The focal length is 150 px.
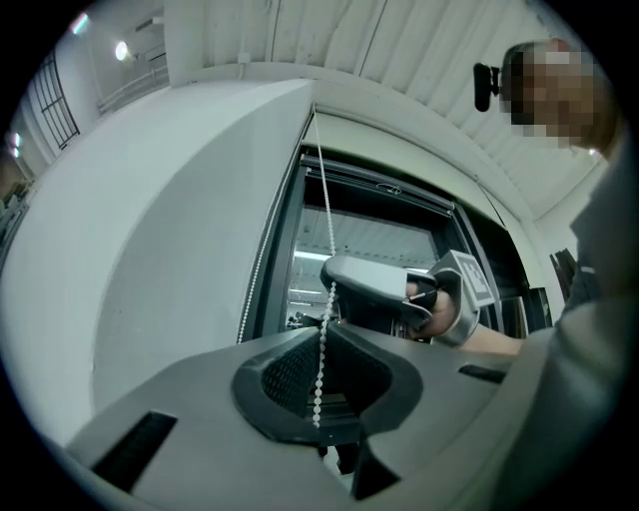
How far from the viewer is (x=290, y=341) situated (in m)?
0.078

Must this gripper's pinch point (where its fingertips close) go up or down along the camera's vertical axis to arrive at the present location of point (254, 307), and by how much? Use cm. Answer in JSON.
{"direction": "down", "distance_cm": 4.9}

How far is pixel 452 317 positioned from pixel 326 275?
0.407 feet

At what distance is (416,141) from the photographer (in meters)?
0.918

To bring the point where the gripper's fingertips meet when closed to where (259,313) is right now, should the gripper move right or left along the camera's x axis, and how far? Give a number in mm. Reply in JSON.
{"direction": "left", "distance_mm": 129}

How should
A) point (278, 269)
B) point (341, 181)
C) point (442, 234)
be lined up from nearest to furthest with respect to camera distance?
point (278, 269), point (341, 181), point (442, 234)

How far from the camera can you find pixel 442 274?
123 mm

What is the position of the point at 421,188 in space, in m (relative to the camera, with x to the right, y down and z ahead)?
(0.506, -0.327, 0.637)

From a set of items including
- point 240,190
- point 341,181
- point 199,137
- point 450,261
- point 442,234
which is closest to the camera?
point 199,137

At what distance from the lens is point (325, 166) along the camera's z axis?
54.2 centimetres

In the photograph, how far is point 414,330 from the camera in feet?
0.441

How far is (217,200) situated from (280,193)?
0.980 feet

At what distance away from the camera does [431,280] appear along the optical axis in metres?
0.124

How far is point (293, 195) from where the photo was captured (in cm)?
45.5

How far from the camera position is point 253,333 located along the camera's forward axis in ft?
0.784

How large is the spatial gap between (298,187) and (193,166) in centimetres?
42.9

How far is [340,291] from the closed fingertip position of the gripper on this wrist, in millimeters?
36

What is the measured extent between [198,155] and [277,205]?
30.4cm

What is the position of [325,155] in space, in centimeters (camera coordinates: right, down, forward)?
(2.1, -40.7, 55.7)

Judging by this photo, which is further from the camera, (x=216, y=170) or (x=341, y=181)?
(x=341, y=181)

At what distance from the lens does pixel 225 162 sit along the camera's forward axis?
0.396 feet

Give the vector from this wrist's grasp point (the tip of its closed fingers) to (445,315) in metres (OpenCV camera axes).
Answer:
(0.109, 0.005, 0.001)

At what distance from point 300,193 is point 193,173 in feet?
1.338

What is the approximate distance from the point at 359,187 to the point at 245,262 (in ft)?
1.686

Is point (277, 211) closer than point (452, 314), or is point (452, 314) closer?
point (452, 314)

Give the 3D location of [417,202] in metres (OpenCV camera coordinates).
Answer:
(0.454, -0.240, 0.613)

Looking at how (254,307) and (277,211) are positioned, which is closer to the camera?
(254,307)
